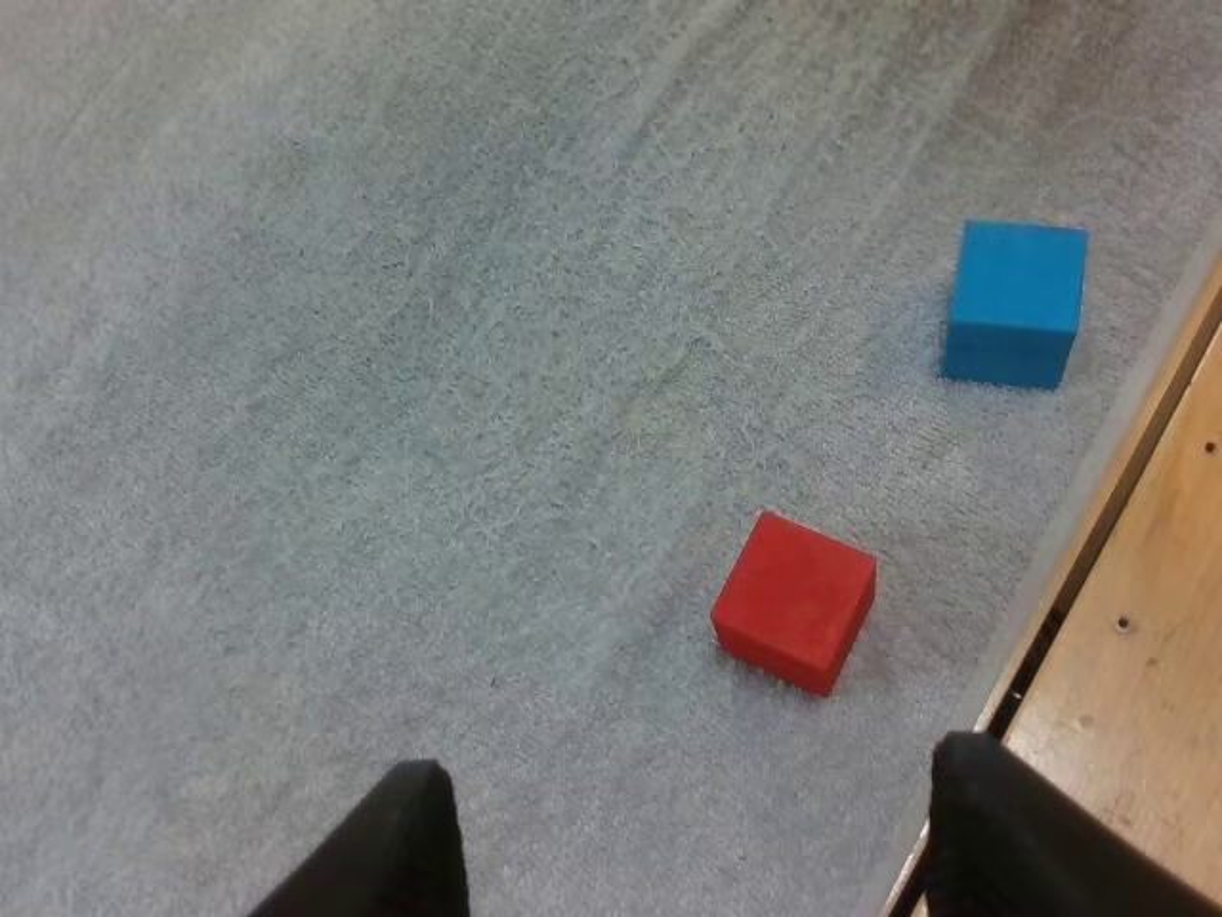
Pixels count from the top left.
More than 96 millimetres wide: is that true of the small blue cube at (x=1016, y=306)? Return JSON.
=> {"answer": false}
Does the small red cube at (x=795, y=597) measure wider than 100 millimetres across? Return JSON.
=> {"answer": false}
